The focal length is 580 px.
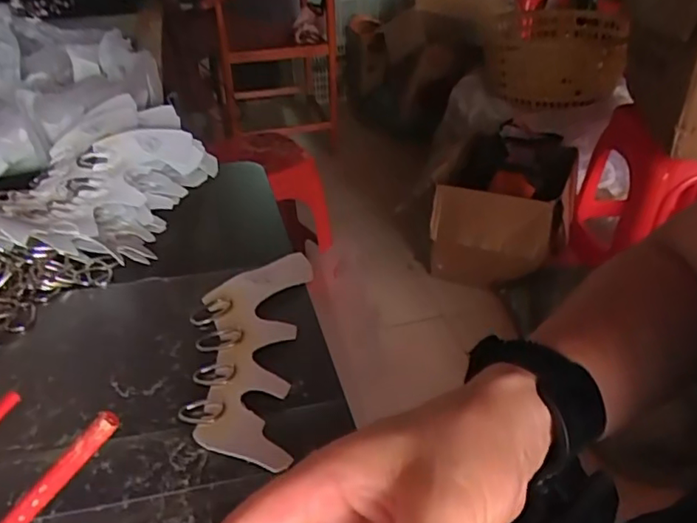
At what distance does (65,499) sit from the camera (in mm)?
311

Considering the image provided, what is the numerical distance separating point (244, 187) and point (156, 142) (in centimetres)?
12.8

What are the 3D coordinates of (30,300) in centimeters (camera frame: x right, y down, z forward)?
(-25.3, 3.1, 45.9)

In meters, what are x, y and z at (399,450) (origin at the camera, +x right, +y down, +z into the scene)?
(0.017, 0.064, 0.196)

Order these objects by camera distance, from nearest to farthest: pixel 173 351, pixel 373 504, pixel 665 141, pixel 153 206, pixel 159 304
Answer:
pixel 373 504
pixel 173 351
pixel 159 304
pixel 153 206
pixel 665 141

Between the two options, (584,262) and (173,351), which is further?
(584,262)

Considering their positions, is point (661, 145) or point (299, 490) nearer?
point (299, 490)

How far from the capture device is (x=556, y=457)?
234 mm

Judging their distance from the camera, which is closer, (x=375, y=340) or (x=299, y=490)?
(x=299, y=490)

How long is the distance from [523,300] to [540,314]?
6.8cm

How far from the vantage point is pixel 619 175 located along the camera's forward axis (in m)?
1.961

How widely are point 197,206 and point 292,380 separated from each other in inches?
11.70

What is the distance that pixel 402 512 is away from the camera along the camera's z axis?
0.185 m

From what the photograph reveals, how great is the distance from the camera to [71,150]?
1.849 ft

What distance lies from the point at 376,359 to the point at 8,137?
43.51 inches

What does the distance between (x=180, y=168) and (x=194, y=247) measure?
0.080m

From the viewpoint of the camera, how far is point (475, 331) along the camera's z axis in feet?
5.329

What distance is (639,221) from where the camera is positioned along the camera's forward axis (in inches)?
59.64

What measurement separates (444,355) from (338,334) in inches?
11.85

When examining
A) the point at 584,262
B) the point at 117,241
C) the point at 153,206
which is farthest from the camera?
the point at 584,262

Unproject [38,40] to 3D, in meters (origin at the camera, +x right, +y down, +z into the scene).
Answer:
(-0.480, -0.342, 0.893)

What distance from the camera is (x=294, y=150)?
4.964ft

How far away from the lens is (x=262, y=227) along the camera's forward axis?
0.647 metres
